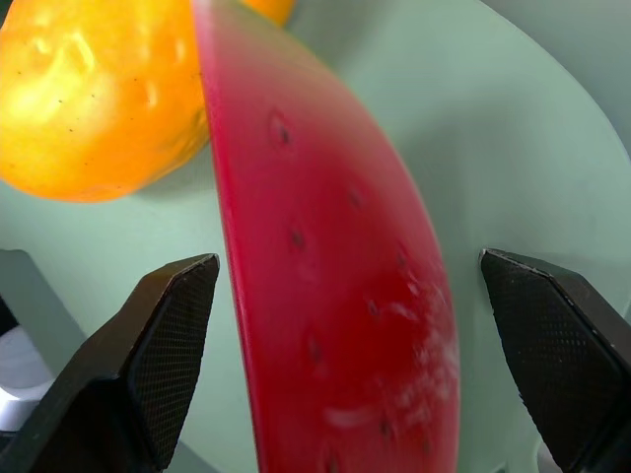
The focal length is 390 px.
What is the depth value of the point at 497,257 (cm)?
It's 9.4 centimeters away.
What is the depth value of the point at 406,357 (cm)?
It's 7.6 centimeters away.
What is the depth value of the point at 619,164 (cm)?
It's 9.6 centimeters away.
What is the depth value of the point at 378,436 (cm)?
It's 6.7 centimeters away.
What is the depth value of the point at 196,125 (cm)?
It's 9.6 centimeters away.
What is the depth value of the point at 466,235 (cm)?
It's 10.4 centimeters away.
